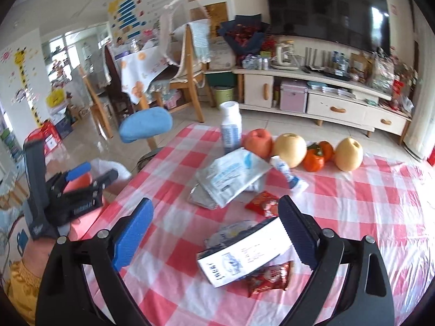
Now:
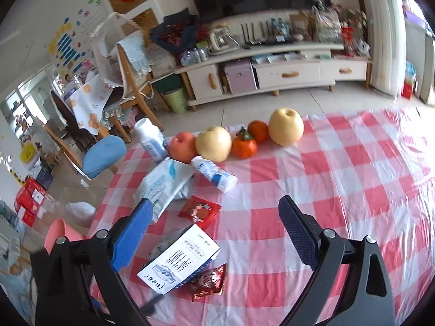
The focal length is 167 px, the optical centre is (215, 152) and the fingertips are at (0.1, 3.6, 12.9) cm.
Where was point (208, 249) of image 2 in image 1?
[283, 244]
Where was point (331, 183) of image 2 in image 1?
[373, 212]
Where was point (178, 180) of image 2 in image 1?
[254, 172]
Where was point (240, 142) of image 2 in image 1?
[313, 156]
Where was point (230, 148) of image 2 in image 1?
[303, 158]
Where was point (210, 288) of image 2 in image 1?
[274, 283]
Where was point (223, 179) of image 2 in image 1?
[300, 183]
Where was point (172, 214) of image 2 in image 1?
[236, 204]
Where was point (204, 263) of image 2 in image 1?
[273, 258]
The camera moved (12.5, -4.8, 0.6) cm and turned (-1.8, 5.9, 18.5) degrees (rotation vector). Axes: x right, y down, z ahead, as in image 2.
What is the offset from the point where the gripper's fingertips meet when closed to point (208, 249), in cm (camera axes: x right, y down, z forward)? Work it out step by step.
Match in image 1: (283, 244)
Lens distortion: too large to triangulate
Depth by eye ≈ 21.5 cm
Right of the camera ≈ -0.9 cm
Down from the camera ≈ 14.1 cm
From the fingertips = (right, down, depth) - fingertips = (-0.9, 14.1, 21.5) - (0.1, 3.6, 12.9) = (-1.0, 10.5, 8.6) cm
Would closing now pinch that exact spot? no
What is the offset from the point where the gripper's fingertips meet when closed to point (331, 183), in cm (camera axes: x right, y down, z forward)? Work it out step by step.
Match in image 1: (373, 212)
Lens distortion: too large to triangulate
Depth by eye ≈ 25.2 cm
Right of the camera ≈ 21.8 cm
Down from the camera ≈ 5.7 cm
From the fingertips = (right, down, depth) - fingertips = (21.8, 5.7, 25.2) - (0.1, 3.6, 12.9) = (21.7, 2.1, 12.3) cm
Would closing now pinch that exact spot? no
